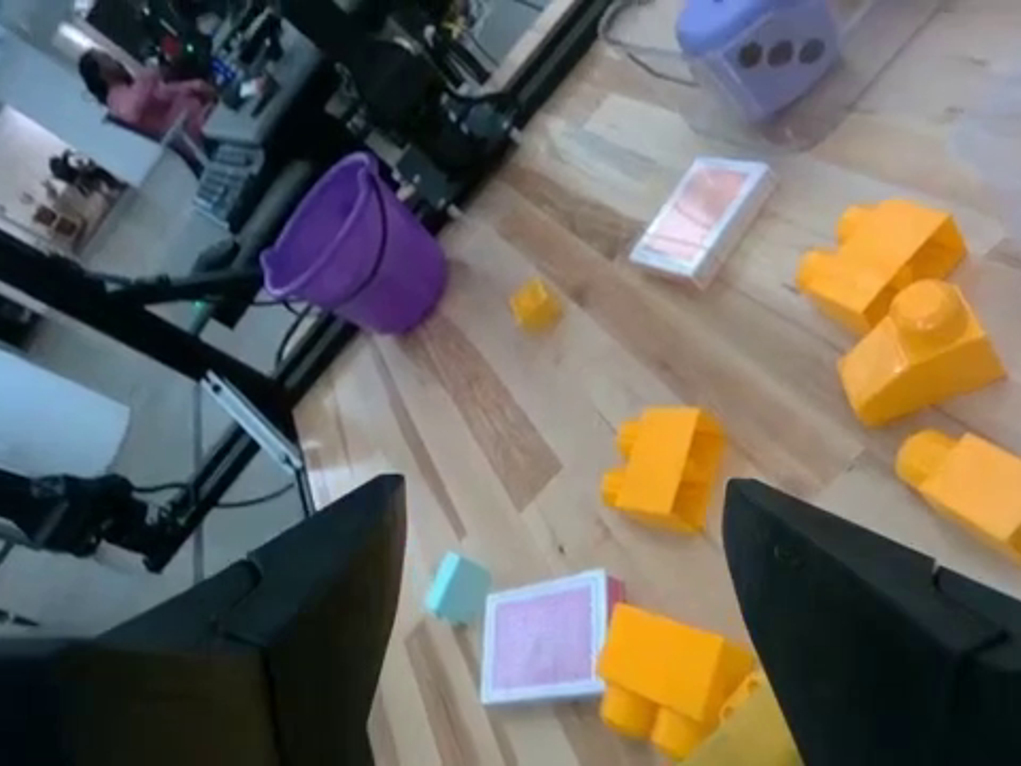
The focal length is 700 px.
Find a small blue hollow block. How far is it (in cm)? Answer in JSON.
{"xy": [456, 596], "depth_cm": 46.1}
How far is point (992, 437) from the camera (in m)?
0.305
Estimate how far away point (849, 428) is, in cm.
35.2
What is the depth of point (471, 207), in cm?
76.5
